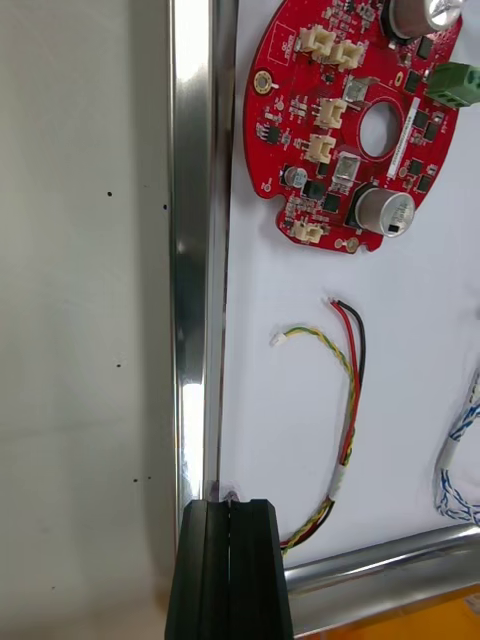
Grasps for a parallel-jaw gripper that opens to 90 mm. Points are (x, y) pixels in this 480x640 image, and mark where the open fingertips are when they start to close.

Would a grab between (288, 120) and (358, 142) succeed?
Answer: Yes

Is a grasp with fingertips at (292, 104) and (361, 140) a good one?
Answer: Yes

